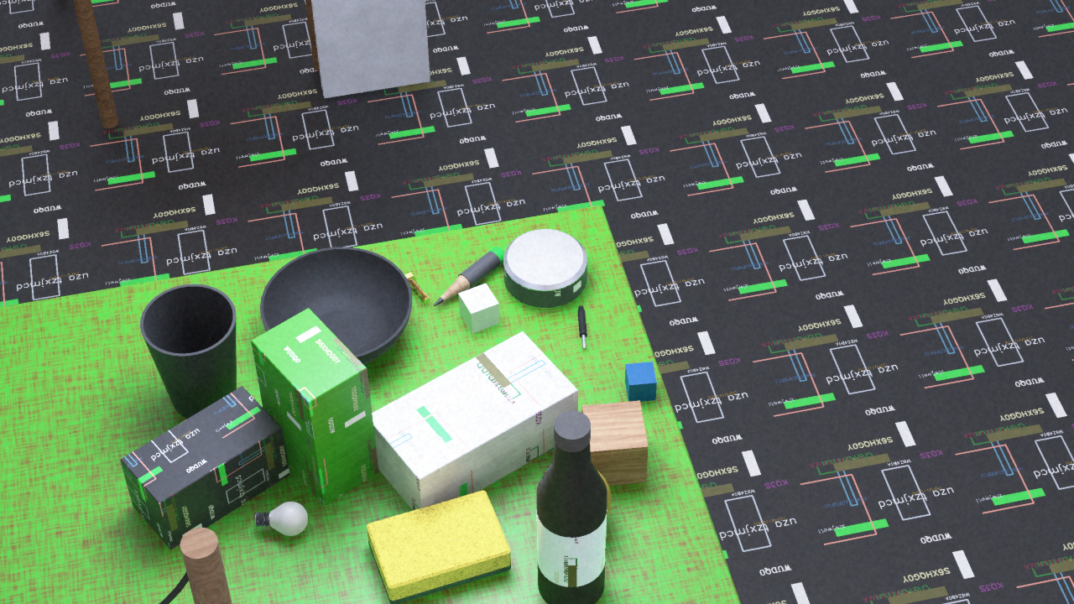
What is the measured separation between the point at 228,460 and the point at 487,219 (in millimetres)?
1503

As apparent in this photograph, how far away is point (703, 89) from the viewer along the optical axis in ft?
11.369

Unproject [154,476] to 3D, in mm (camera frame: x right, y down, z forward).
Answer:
(-342, 156, 1787)

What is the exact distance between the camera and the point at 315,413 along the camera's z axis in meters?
1.753

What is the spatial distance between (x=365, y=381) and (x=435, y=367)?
0.646 ft

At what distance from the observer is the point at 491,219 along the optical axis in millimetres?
3261

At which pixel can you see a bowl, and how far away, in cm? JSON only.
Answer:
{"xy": [343, 297], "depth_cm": 201.5}

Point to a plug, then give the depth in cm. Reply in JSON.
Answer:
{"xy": [582, 325], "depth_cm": 198.6}

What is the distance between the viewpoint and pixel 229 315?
1882 millimetres

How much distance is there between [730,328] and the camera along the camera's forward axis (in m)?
3.100

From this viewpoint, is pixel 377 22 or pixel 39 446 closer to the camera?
pixel 39 446

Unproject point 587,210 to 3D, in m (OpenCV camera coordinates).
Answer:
(0.054, -0.097, 2.104)

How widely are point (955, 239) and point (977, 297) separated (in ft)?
0.416

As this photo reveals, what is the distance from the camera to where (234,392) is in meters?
1.850

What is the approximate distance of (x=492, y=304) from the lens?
197.6 centimetres

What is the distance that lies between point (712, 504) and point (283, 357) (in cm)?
123.0

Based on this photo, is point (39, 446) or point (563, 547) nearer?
point (563, 547)

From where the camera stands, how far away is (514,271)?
78.71 inches

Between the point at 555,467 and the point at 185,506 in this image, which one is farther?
the point at 185,506
